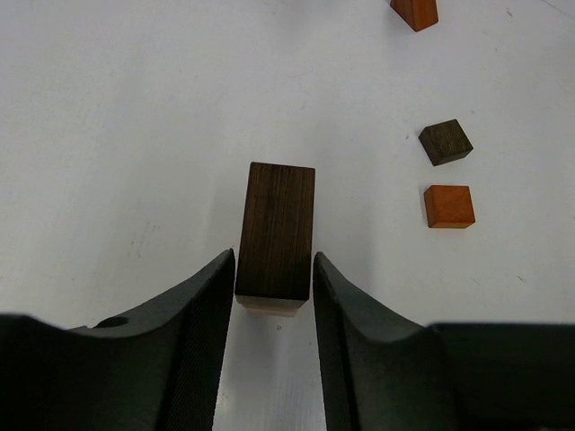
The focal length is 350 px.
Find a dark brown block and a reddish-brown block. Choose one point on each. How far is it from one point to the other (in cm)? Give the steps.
Dark brown block: pixel (446, 144), depth ≈ 27.5 cm
Reddish-brown block: pixel (447, 202), depth ≈ 25.7 cm
Difference in the image plane ≈ 4.7 cm
Depth difference = 27.5 − 25.7 = 1.8 cm
Distance = √(difference in the image plane² + depth difference²) = √(4.7² + 1.8²) = 5.0 cm
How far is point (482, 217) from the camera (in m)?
0.270
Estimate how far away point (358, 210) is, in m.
0.266
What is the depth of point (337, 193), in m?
0.271
